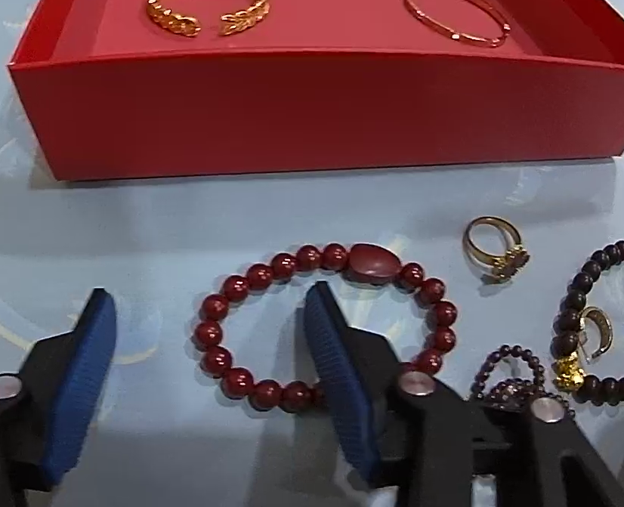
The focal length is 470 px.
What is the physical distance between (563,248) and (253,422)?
12.2 cm

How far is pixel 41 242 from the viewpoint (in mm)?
125

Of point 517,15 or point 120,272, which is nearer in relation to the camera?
point 120,272

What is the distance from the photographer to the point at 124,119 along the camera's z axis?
11.4 centimetres

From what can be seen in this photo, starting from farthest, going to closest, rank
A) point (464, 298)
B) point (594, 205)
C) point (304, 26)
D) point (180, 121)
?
point (304, 26) → point (594, 205) → point (464, 298) → point (180, 121)

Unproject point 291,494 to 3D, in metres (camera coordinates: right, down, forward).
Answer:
(-0.002, 0.060, 0.106)

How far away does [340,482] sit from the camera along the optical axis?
0.357ft

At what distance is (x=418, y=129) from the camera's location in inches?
5.52

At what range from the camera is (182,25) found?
17.7cm

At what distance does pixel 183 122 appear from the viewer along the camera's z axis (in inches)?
4.71

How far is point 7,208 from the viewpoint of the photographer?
0.128 meters

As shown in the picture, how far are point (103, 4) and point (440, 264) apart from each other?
18.8 cm

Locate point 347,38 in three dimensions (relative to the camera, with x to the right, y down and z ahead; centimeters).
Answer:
(2.0, -9.6, 19.6)

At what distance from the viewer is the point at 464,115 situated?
0.138m

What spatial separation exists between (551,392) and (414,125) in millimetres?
94

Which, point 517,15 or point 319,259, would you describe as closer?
point 319,259

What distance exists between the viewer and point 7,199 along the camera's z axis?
0.425ft

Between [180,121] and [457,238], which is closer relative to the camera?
[180,121]

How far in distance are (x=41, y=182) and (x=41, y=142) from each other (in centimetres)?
2.4

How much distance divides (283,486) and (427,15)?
0.223m

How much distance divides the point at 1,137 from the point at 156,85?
84 millimetres

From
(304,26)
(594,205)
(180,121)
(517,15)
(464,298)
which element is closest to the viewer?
(180,121)

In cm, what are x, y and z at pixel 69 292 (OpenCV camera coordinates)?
(-6.8, 1.3, 12.0)
